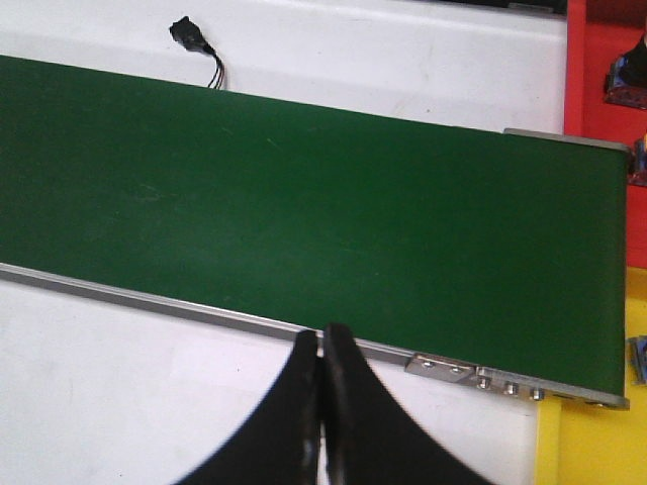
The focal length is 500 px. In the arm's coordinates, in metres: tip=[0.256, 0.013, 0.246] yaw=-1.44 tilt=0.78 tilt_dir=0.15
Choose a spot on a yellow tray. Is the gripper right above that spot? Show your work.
Yellow tray: at (589, 445)
Going straight down, the gripper lands at: (340, 418)
Offset right in the image ≈ 0.156 m
Offset up in the image ≈ -0.015 m
Image right, in the arm's axes = (cos(yaw), sin(yaw)) = (cos(-1.44), sin(-1.44)) = (0.130, -0.991)
Image up, in the arm's axes = (-sin(yaw), cos(yaw)) = (0.991, 0.130)
Move = offset right * image right + offset up * image up = 0.156 * (0.130, -0.991) + (-0.015) * (0.991, 0.130) = (0.005, -0.157) m
Goal = tip + move = (0.256, 0.013) + (0.005, -0.157) = (0.261, -0.144) m
Length of the move = sqrt(0.005^2 + (-0.157)^2) = 0.157 m
Lined up (within 0.02 m)? 0.157 >= 0.02, so no
